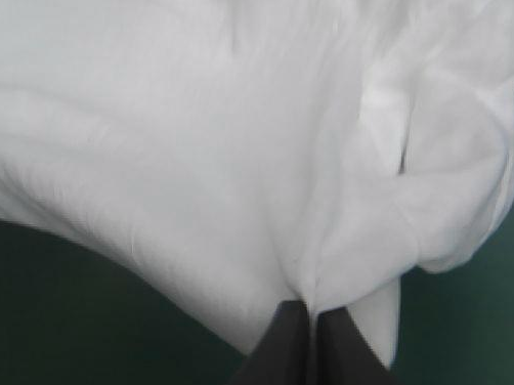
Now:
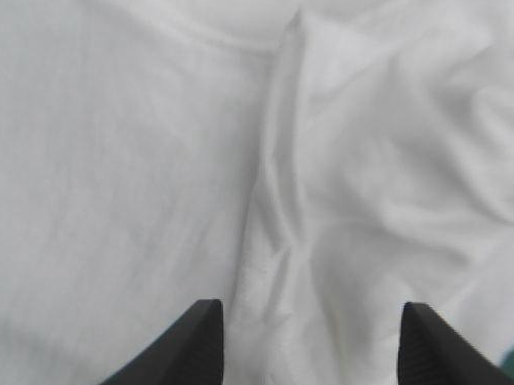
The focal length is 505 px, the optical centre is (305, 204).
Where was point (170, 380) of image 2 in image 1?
on the gripper
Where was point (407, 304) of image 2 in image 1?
on the gripper
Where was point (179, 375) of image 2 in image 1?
on the gripper
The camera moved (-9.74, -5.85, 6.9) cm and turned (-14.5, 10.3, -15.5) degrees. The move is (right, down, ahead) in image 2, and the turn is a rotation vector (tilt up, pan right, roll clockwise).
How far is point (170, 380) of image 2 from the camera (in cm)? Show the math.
Same point in image 1: it moves with the camera, so can't triangulate
Depth ≈ 8.3 cm
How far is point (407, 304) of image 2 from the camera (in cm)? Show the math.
Same point in image 1: it moves with the camera, so can't triangulate
Depth ≈ 11.9 cm
